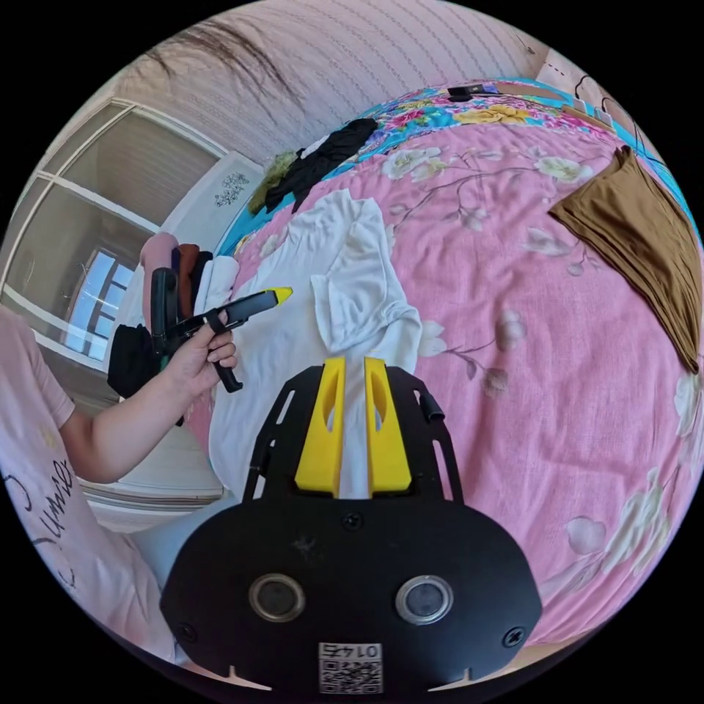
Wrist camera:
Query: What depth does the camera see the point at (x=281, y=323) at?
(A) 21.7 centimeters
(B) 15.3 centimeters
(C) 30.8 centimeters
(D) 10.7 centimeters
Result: (C) 30.8 centimeters
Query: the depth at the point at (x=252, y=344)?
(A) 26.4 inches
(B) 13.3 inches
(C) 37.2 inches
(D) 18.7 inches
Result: (B) 13.3 inches
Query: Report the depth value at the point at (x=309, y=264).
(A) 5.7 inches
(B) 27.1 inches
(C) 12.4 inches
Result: (C) 12.4 inches
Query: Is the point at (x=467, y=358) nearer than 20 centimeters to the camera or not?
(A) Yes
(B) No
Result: (A) Yes
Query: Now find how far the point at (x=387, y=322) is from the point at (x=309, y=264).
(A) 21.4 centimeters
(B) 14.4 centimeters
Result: (A) 21.4 centimeters
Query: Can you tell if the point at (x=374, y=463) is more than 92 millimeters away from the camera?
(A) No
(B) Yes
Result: (A) No
